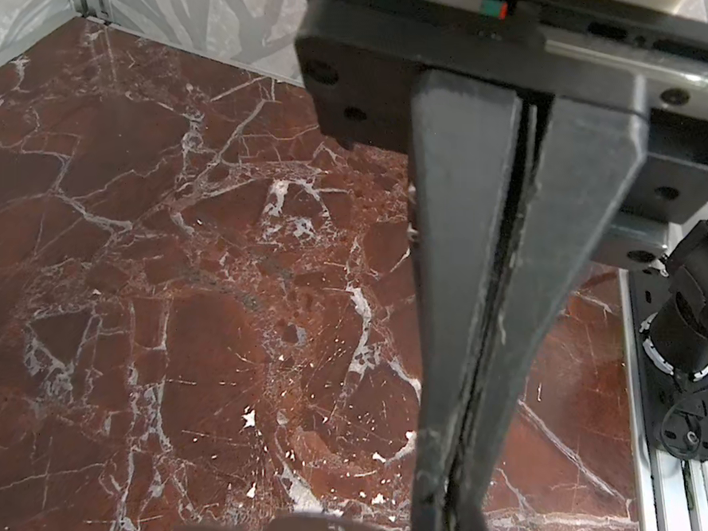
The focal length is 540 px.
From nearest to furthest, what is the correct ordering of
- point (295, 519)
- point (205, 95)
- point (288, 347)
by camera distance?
1. point (295, 519)
2. point (288, 347)
3. point (205, 95)

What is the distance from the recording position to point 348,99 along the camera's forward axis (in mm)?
119

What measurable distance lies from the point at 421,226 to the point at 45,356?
427mm

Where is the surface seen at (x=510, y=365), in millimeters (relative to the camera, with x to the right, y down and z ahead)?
(29, 17, 94)

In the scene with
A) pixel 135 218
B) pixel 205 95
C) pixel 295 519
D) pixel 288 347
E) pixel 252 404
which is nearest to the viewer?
pixel 295 519

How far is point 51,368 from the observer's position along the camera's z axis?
1.457 ft

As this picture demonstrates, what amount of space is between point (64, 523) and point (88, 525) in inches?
0.56

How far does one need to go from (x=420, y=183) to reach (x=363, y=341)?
1.270 ft

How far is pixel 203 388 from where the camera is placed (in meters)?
0.44

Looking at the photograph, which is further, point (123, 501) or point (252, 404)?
point (252, 404)

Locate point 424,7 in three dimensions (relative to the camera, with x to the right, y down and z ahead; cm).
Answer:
(1.4, -4.8, 10.2)

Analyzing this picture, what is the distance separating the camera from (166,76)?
2.219ft

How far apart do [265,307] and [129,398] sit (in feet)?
0.39

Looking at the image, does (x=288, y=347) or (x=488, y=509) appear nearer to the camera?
(x=488, y=509)

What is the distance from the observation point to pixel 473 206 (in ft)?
0.31

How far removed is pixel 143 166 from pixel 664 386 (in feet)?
1.79

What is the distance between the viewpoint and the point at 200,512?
1.281ft

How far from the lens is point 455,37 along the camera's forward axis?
9.9 centimetres

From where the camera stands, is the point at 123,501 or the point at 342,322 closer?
the point at 123,501

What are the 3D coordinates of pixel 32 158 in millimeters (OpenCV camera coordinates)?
(-297, -99, 570)

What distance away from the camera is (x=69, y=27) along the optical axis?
71.2cm

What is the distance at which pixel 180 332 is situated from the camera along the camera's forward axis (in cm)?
47.1

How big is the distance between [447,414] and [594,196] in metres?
0.05
